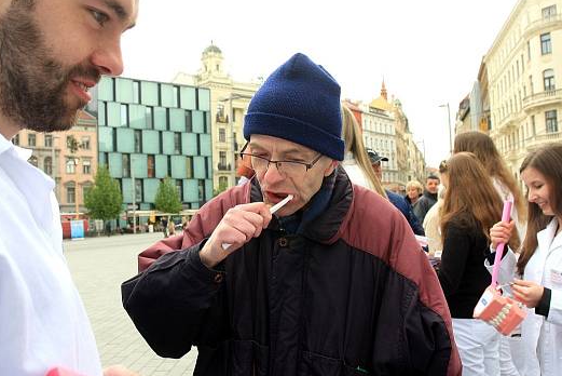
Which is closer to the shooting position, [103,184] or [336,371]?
[336,371]

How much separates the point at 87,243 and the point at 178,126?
43.5 m

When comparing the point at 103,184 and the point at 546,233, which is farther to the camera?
the point at 103,184

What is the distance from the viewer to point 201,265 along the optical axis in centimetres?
171

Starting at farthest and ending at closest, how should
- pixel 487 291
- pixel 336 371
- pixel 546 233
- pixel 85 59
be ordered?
1. pixel 546 233
2. pixel 487 291
3. pixel 336 371
4. pixel 85 59

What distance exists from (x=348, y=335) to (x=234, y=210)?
1.95ft

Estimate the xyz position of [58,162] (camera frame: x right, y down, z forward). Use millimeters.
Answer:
(-28478, -3242, 64902)

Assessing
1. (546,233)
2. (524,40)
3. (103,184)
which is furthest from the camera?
(103,184)

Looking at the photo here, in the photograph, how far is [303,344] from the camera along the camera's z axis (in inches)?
70.4

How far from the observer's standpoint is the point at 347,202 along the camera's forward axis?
191cm

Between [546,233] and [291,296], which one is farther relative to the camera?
[546,233]

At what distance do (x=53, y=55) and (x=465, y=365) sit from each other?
346 cm

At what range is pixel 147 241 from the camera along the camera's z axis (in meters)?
35.2

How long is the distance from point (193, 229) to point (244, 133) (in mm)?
441

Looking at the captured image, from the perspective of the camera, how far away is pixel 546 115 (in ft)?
162

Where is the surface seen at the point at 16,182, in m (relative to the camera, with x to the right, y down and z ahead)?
(-0.55, -0.01, 1.04)

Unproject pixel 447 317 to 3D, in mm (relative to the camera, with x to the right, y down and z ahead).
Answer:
(582, 452, 1821)

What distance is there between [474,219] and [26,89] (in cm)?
317

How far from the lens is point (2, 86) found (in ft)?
3.55

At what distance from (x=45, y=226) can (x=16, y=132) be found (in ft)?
0.93

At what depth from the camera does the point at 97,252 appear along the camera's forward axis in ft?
84.3

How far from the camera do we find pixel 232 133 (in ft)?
250

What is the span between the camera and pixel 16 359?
799mm
